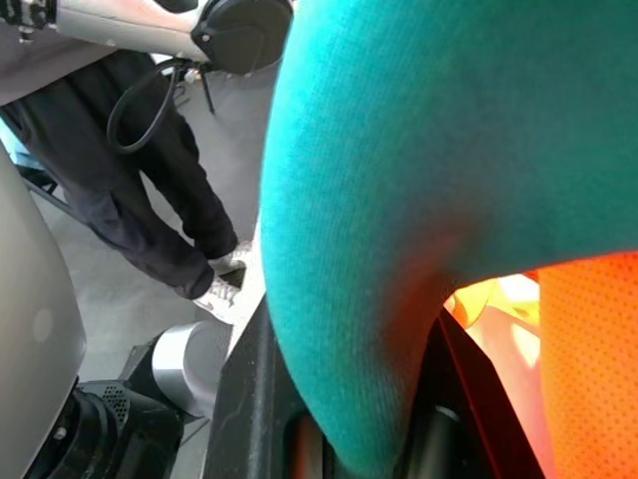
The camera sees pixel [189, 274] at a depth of 103 cm.
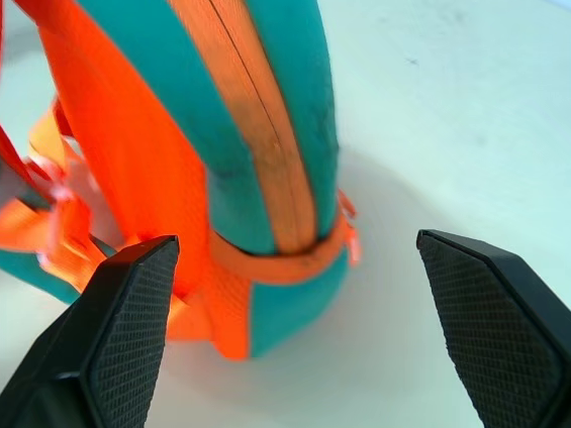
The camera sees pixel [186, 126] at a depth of 10 cm.
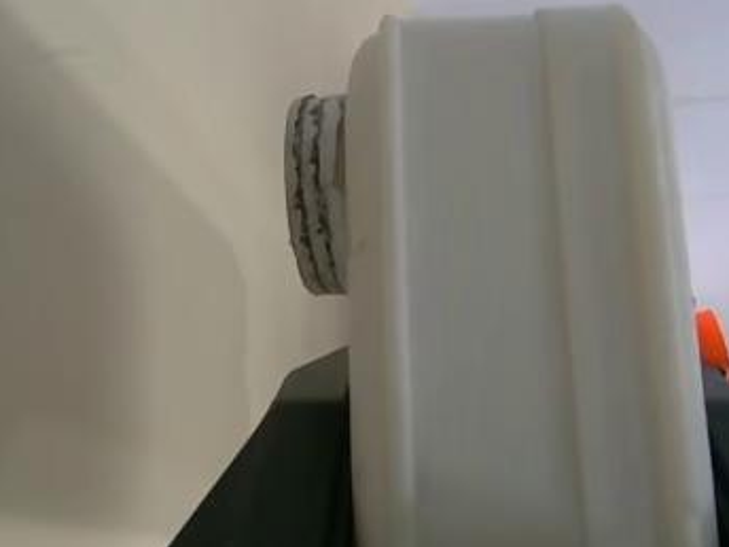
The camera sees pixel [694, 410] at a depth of 6 cm.
